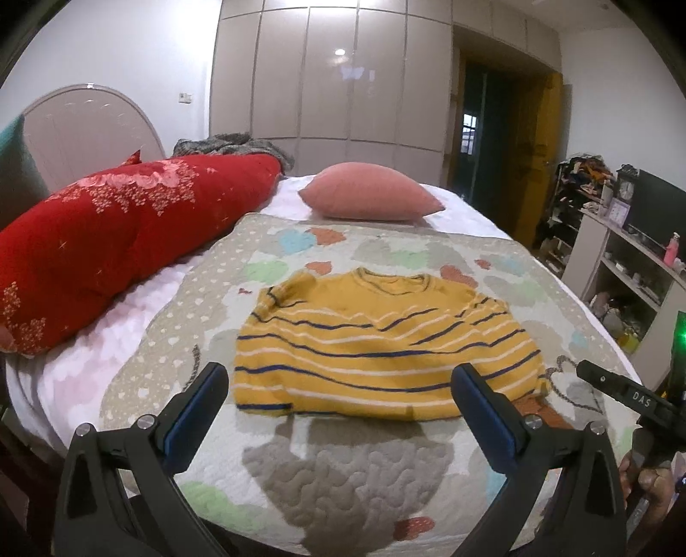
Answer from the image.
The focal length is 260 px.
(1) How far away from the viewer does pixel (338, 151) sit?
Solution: 206.8 centimetres
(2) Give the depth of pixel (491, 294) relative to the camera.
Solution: 46.9 centimetres
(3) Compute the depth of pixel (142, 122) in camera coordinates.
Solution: 102.7 centimetres
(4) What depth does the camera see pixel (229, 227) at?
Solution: 63.3 centimetres
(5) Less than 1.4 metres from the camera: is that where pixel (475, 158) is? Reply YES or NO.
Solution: NO
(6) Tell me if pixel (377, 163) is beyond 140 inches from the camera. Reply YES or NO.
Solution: NO
